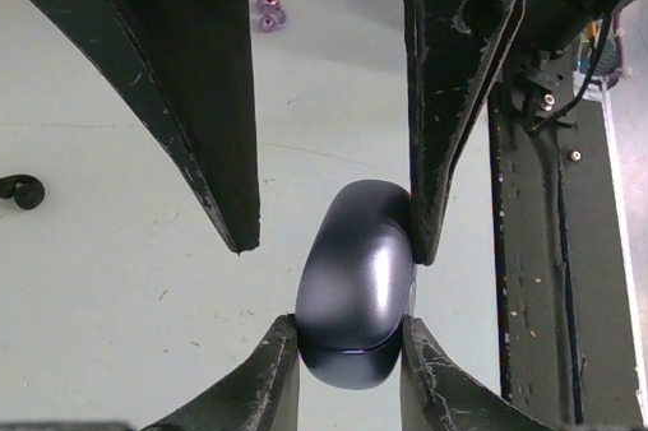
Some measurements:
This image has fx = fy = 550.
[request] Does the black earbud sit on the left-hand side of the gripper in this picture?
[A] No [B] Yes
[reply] [B] Yes
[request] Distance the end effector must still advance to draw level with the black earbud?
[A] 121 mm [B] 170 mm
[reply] [B] 170 mm
